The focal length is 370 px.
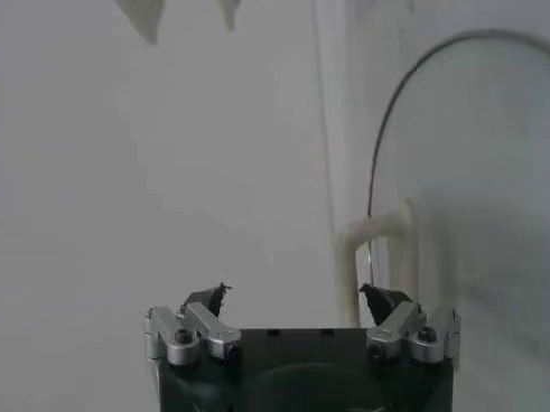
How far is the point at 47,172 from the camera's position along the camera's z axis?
1.591 ft

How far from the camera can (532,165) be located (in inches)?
6.45

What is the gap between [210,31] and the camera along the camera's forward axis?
1.530 feet

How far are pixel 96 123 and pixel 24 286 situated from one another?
23.8 centimetres

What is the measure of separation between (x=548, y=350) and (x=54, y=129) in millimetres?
548

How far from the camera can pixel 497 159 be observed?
0.185 meters

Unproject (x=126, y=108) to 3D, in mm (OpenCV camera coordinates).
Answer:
(-193, -127, 477)

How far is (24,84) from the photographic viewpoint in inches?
18.77

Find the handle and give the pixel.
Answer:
[376,242]

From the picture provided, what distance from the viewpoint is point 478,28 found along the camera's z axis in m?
0.193

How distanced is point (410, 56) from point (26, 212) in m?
0.495

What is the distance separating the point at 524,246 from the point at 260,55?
388mm

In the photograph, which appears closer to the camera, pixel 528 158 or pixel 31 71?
pixel 528 158

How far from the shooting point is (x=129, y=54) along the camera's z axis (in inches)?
18.57

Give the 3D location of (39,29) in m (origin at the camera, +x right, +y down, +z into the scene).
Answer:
(-0.302, -0.226, 0.471)

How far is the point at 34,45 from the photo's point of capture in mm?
473

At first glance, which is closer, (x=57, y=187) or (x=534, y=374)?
(x=534, y=374)
